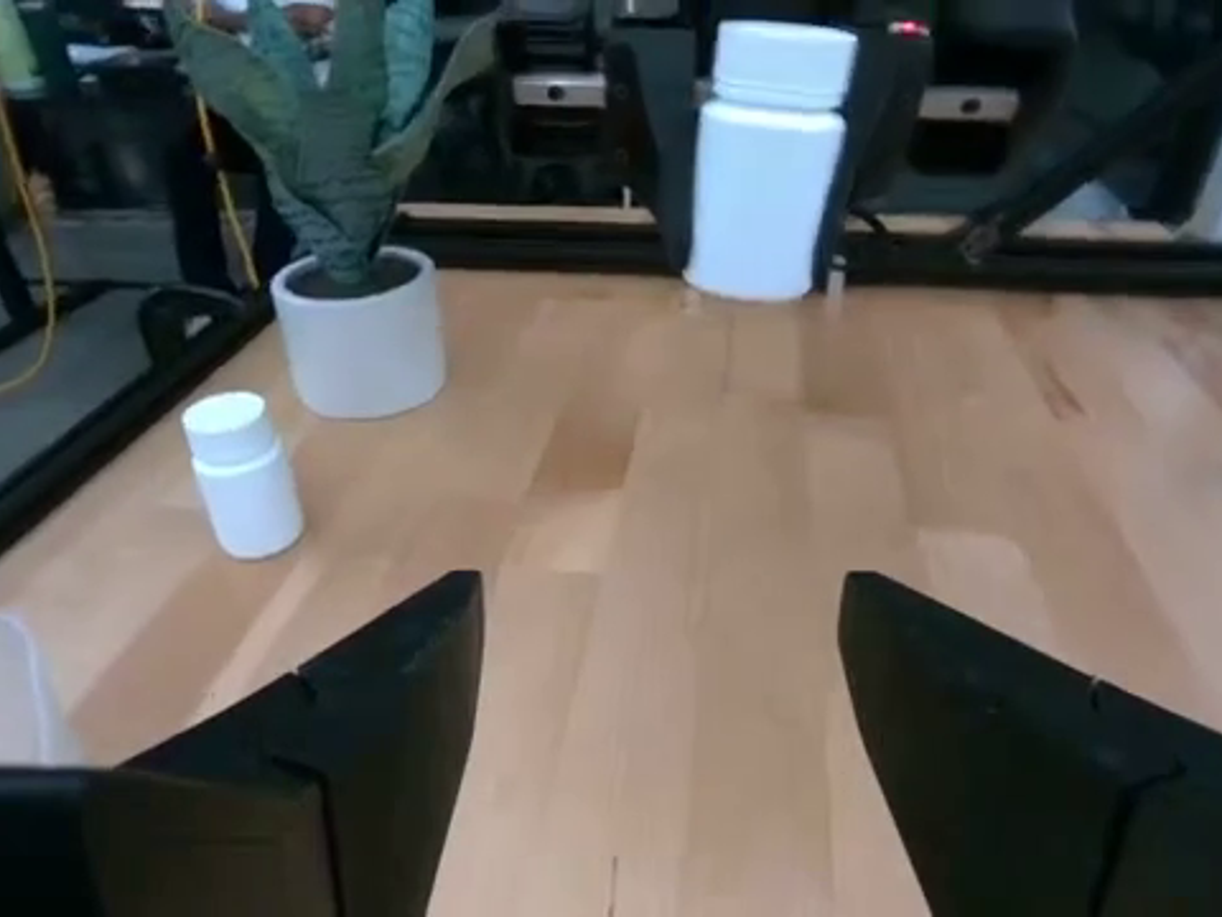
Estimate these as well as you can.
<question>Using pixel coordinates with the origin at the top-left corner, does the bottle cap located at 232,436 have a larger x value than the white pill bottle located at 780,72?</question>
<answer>no</answer>
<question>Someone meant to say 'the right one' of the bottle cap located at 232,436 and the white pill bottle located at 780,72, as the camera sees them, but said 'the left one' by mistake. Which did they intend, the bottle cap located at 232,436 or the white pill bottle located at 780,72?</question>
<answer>the white pill bottle</answer>
